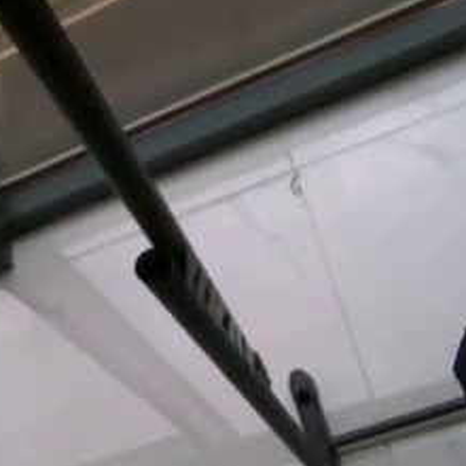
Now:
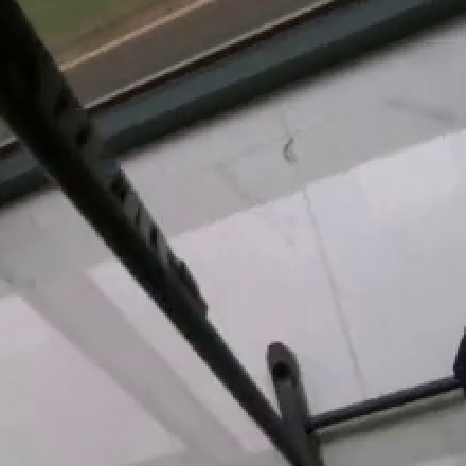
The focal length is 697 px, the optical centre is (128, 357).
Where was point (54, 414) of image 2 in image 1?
[92, 435]
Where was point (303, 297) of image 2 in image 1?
[318, 324]
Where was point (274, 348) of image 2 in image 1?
[296, 375]
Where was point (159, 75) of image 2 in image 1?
[172, 110]
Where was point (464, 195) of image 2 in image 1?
[460, 230]
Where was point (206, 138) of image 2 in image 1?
[216, 168]
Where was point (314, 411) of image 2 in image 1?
[335, 432]
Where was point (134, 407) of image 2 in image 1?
[168, 429]
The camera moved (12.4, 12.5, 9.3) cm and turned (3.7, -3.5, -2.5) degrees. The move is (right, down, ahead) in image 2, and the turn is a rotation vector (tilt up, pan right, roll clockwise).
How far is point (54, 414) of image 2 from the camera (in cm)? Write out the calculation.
Match in image 1: (92, 435)
Lens distortion: small
Corrected for the turn = (92, 435) rotated by (-3.7, 3.5, 2.5) degrees = (130, 480)
Shift in x = 130 − 54 = 76 px
Pixels from centre = 130 − 128 = 2 px
Depth = (focal length × move right − pixels from centre × move ahead) ÷ shift = (697 × 12.4 − 2 × 9.3) ÷ 76 = (8642.8 − 18.6) ÷ 76 = 8624.2 ÷ 76 = 113.5 cm
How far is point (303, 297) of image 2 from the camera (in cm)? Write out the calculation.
Match in image 1: (318, 324)
Lens distortion: small
Corrected for the turn = (318, 324) rotated by (-3.7, 3.5, 2.5) degrees = (365, 378)
Shift in y = 378 − 297 = 81 px
Pixels from centre = 378 − 357 = 21 px
Depth = (focal length × move down − pixels from centre × move ahead) ÷ shift = (697 × 12.5 − 21 × 9.3) ÷ 81 = (8712.5 − 195.3) ÷ 81 = 8517.2 ÷ 81 = 105.2 cm
